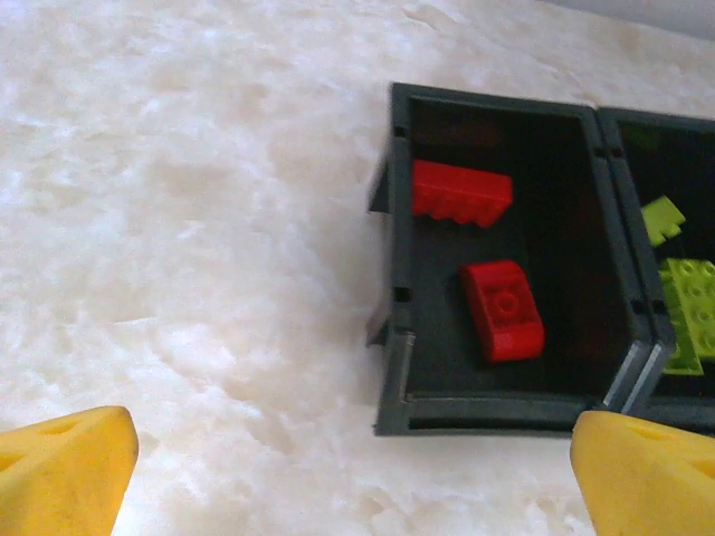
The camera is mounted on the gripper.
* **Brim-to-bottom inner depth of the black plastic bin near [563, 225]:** 3.0 inches
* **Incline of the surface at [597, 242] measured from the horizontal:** 90 degrees
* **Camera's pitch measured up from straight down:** 25 degrees
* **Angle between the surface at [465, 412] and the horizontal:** 51 degrees
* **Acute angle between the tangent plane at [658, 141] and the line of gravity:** 2 degrees
